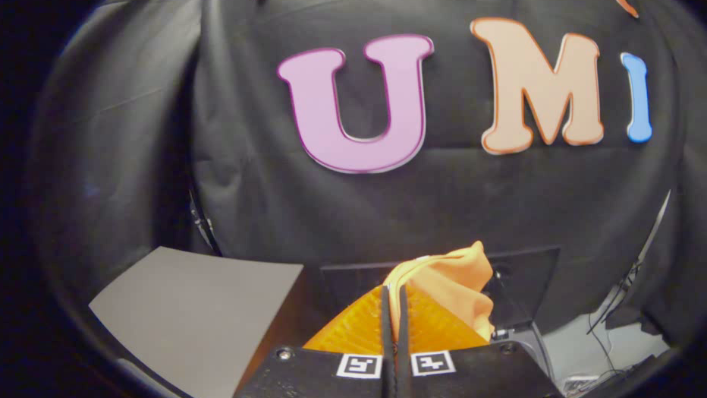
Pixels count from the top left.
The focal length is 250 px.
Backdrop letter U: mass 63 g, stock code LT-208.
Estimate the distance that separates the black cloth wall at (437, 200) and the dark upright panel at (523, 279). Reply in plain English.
distance from the black cloth wall at (437, 200) to the dark upright panel at (523, 279) is roughly 10.5 in
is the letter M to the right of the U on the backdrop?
Yes, the M is to the right of the U.
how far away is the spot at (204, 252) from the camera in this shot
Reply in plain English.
The distance from the camera to the spot at (204, 252) is 26.0 in.
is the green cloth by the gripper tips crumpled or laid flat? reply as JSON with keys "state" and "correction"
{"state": "crumpled", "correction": "the cloth is orange, not green"}
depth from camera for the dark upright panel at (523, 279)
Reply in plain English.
Measured from the camera, the dark upright panel at (523, 279) is 11.5 in away.
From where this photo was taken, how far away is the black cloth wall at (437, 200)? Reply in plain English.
In camera coordinates, the black cloth wall at (437, 200) has a depth of 19.9 in.
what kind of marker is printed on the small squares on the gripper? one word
Fiducial
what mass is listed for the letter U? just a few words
63 g
